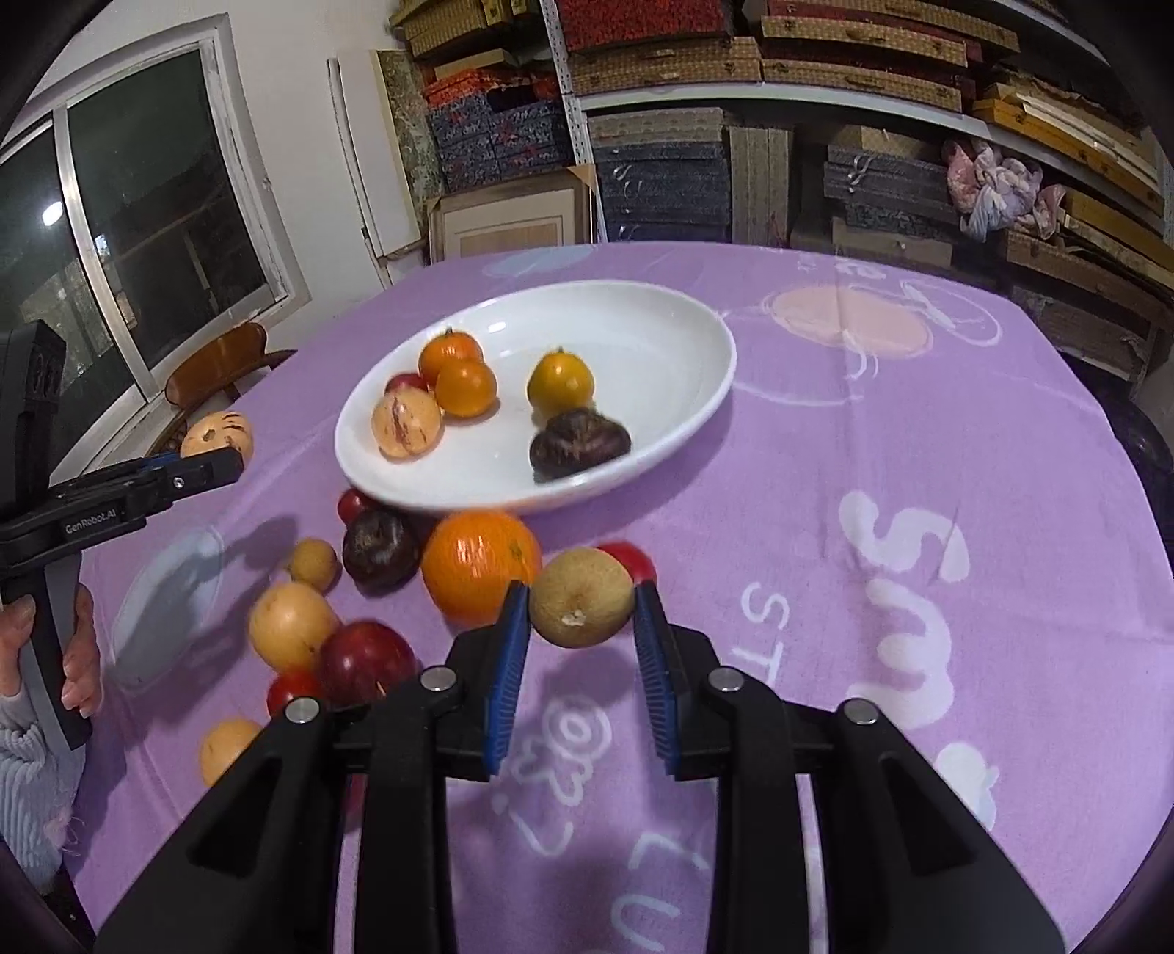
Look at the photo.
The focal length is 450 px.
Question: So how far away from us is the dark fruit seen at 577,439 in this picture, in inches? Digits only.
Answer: 8.4

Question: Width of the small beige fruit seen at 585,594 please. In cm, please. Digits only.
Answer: 2.9

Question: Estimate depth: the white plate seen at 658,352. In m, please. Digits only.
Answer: 0.302

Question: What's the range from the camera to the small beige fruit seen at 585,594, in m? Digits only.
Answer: 0.112

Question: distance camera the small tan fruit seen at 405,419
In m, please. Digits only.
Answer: 0.248

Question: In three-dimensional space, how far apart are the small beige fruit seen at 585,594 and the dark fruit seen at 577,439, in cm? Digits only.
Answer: 11.2

